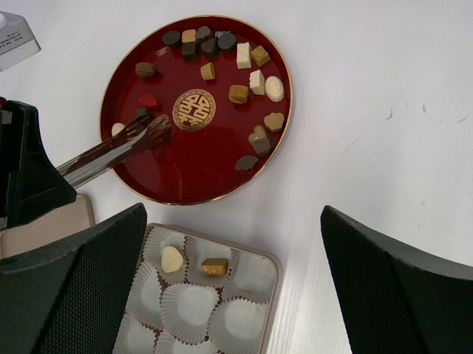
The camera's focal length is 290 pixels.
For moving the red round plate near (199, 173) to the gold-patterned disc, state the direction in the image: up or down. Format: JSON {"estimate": "up"}
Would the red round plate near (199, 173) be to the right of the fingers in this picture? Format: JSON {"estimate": false}
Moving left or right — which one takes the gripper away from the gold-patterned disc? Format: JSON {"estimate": "right"}
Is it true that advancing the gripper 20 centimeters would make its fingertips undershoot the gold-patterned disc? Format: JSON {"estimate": true}
